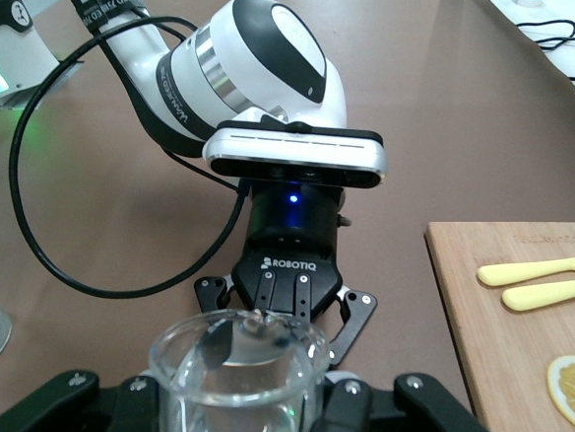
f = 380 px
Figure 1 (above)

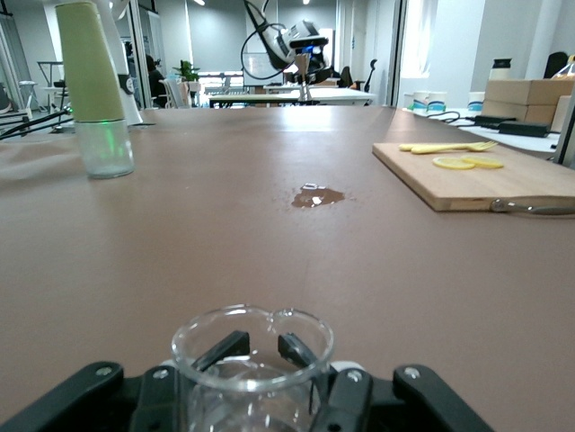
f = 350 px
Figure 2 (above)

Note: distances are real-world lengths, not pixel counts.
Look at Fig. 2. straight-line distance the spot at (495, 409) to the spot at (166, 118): 1326mm
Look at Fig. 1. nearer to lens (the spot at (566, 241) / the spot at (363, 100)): the spot at (566, 241)
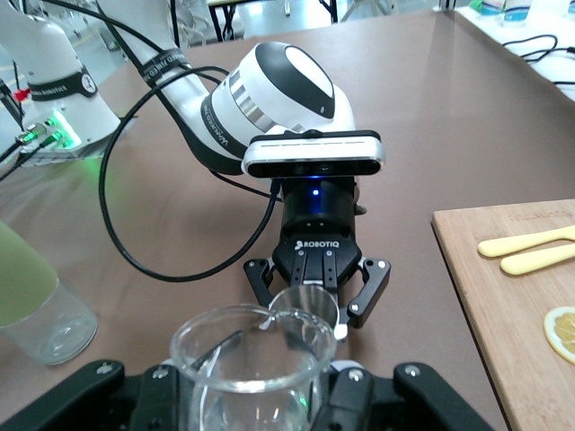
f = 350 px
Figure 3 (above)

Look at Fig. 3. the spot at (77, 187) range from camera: 664mm
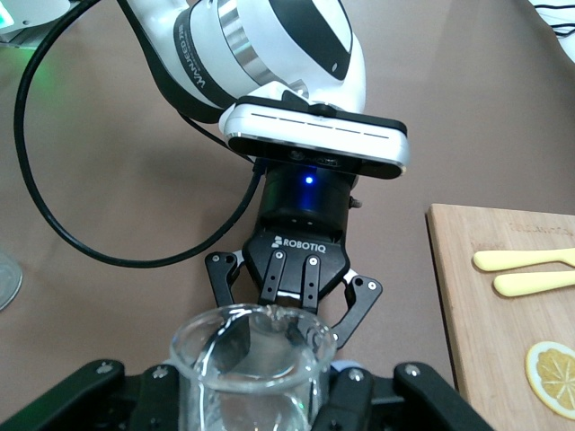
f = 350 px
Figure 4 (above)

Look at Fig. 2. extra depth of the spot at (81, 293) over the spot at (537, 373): 69mm
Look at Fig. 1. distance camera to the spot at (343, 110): 342mm
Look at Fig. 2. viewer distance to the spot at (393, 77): 1616mm
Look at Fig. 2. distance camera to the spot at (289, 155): 665mm
